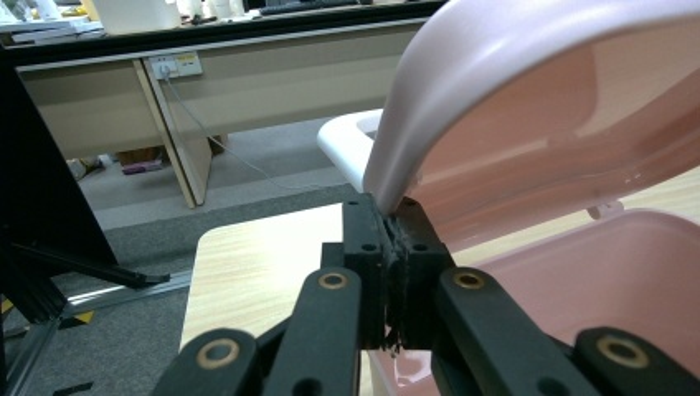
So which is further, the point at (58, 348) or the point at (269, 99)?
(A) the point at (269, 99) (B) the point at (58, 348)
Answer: A
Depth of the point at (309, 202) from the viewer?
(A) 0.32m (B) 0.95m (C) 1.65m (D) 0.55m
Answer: C
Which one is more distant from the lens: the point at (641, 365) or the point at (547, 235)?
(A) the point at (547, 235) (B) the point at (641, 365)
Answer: A
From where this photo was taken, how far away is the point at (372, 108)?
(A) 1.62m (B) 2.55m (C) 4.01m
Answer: A
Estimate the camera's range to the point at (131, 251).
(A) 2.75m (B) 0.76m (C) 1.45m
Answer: C
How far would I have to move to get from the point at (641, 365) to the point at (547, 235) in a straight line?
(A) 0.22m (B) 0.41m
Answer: B
